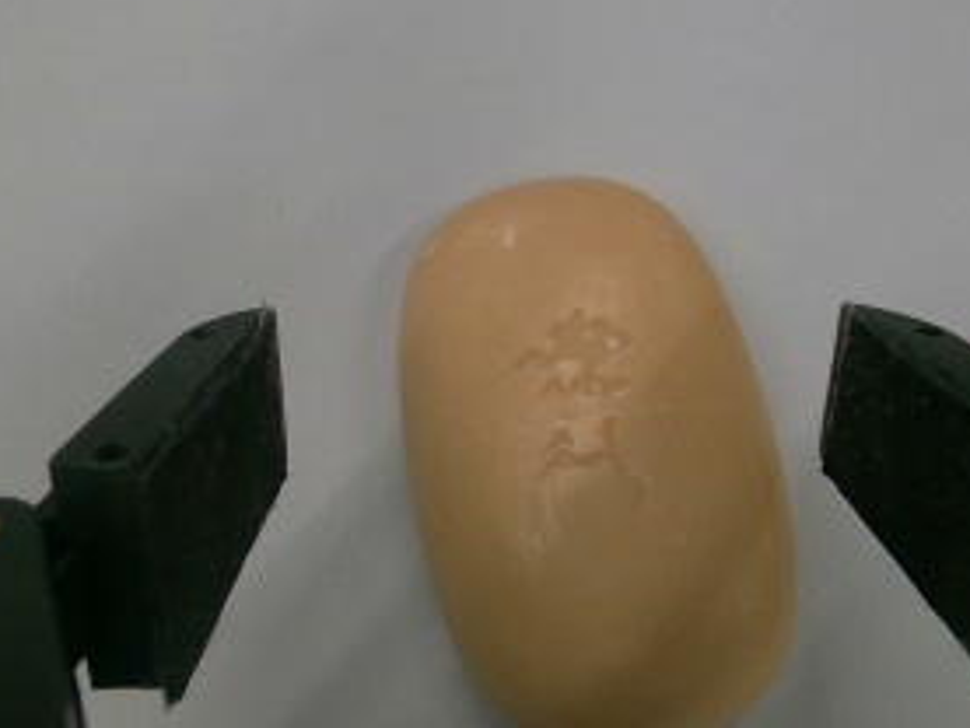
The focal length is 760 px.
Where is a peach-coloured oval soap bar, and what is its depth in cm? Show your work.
Position in the image: (600, 449)
Endpoints: (416, 490), (768, 429)
Size in pixels = √((768 - 416)² + (490 - 429)²) = 357 px
True size ≈ 5.6 cm
Depth = focal length × true size / size in pixels = 760 × 5.6 / 357 = 11.9 cm
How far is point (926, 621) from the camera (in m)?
0.12
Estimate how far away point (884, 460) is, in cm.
8.7
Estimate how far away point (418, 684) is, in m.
0.12
